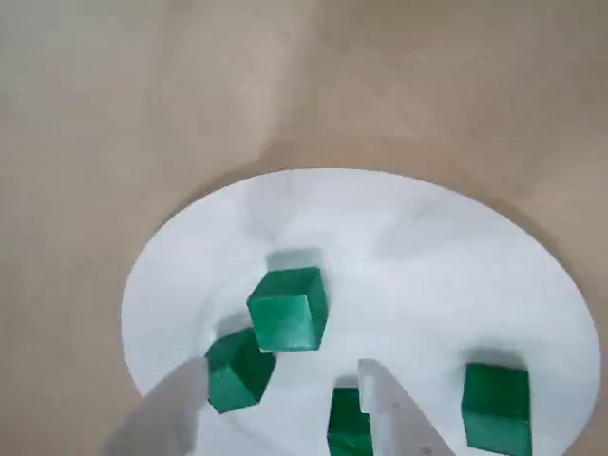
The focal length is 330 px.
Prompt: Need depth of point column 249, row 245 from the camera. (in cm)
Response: 12.9

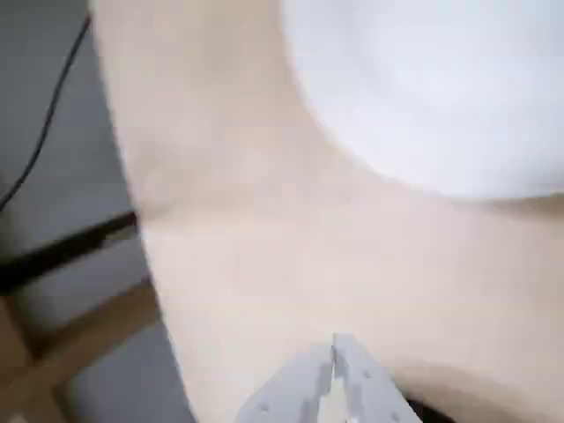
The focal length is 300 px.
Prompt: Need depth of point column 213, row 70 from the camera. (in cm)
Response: 22.3

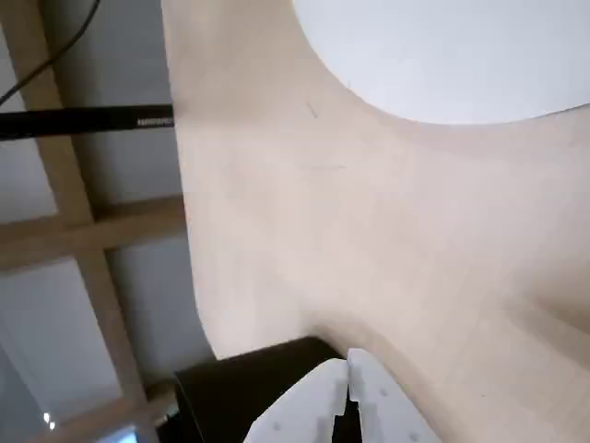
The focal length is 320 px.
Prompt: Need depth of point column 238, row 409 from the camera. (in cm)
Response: 14.6

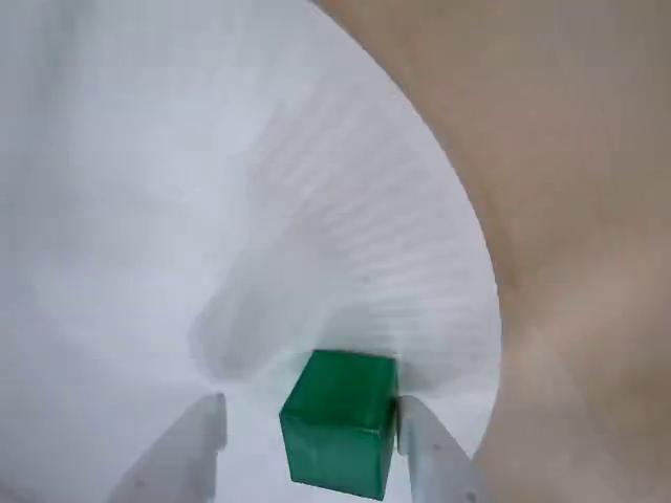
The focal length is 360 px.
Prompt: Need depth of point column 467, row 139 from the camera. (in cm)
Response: 7.8

